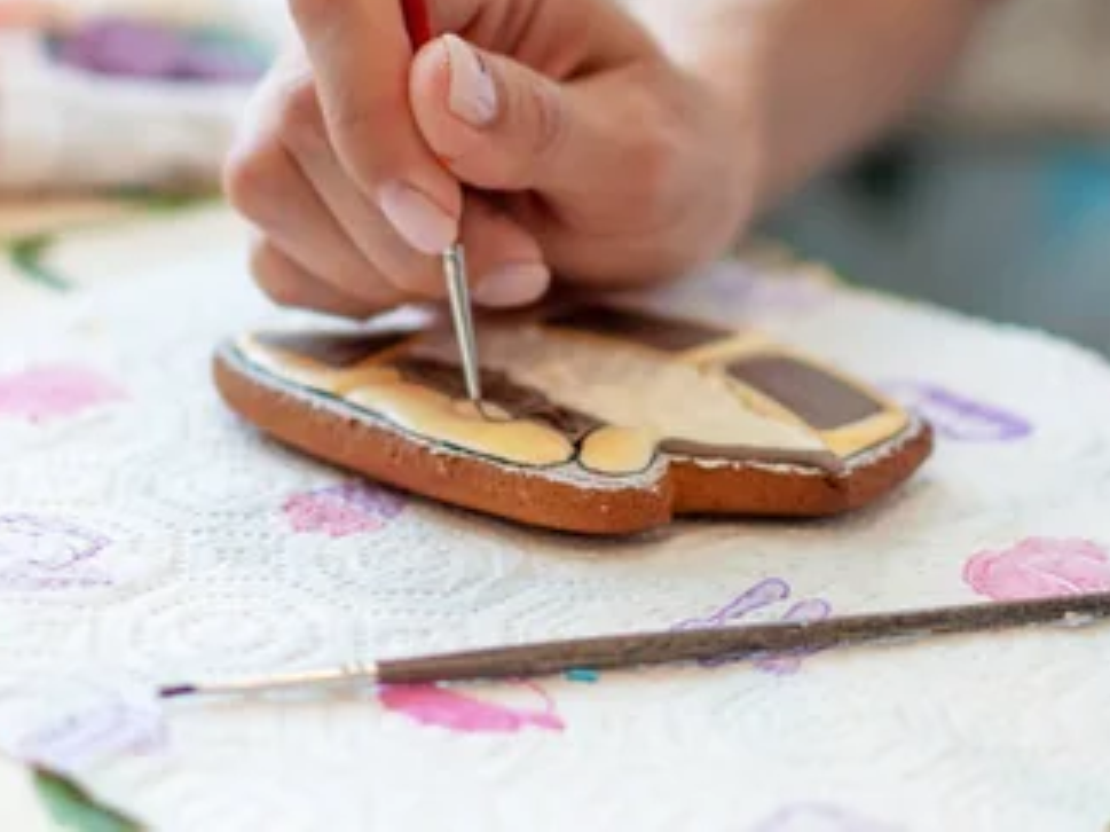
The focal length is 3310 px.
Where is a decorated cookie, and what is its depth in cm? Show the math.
Position in the image: (582, 417)
Edges: (218, 383), (926, 445)
Span in the image = sqrt((926 - 218)^2 + (445 - 383)^2) = 711 px
True span: about 12.2 cm
Depth = focal length * true span / span in the image = 3310 * 12.2 / 711 = 56.8 cm
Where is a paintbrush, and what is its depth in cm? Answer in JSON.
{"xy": [747, 641], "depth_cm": 51.9}
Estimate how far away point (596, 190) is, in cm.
60.2
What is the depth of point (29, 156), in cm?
69.5
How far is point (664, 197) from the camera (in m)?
0.62
